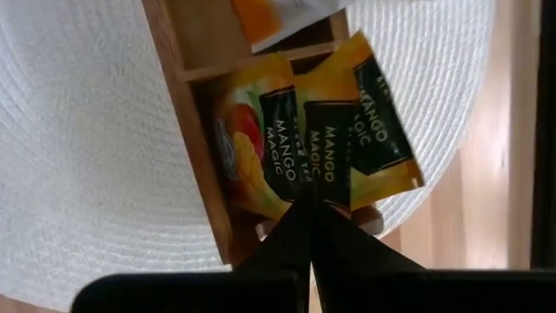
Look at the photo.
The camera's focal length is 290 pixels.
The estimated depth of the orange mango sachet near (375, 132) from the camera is 4.4 in.
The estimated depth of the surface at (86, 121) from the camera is 6.2 in.
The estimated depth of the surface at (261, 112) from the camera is 4.9 in.
